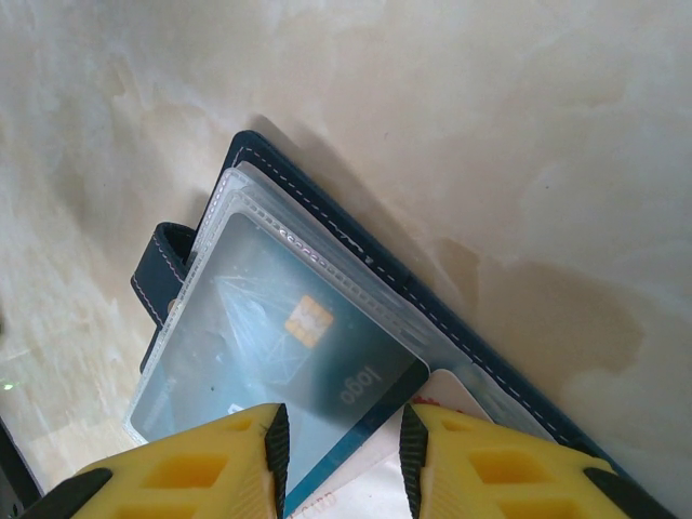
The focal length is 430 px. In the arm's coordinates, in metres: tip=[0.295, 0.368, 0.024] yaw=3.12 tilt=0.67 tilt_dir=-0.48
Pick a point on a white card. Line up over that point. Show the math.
White card: at (456, 396)
Going straight down, the gripper lands at: (353, 421)
Error right in the picture ≈ 0.021 m
Error up in the picture ≈ 0.010 m
Picture right, in the arm's axes = (cos(yaw), sin(yaw)) = (cos(3.12), sin(3.12)) = (-1.000, 0.022)
Picture up, in the arm's axes = (-sin(yaw), cos(yaw)) = (-0.022, -1.000)
Move = error right × picture right + error up × picture up = 0.021 × (-1.000, 0.022) + 0.010 × (-0.022, -1.000) = (-0.021, -0.010) m
Target = tip + move = (0.295, 0.368) + (-0.021, -0.010) = (0.274, 0.358) m
Length of the move = √((-0.021)² + (-0.010)²) = 0.023 m
Lined up already (within 0.02 m)? 0.023 ≥ 0.02, so no
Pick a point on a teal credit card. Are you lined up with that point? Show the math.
Teal credit card: at (271, 334)
Going straight down, the gripper lands at: (353, 421)
Error right in the picture ≈ -0.019 m
Error up in the picture ≈ 0.019 m
Picture right, in the arm's axes = (cos(yaw), sin(yaw)) = (cos(3.12), sin(3.12)) = (-1.000, 0.022)
Picture up, in the arm's axes = (-sin(yaw), cos(yaw)) = (-0.022, -1.000)
Move = error right × picture right + error up × picture up = -0.019 × (-1.000, 0.022) + 0.019 × (-0.022, -1.000) = (0.019, -0.019) m
Target = tip + move = (0.295, 0.368) + (0.019, -0.019) = (0.314, 0.349) m
Length of the move = √(0.019² + (-0.019)²) = 0.027 m
Lined up (within 0.02 m)? 0.027 ≥ 0.02, so no
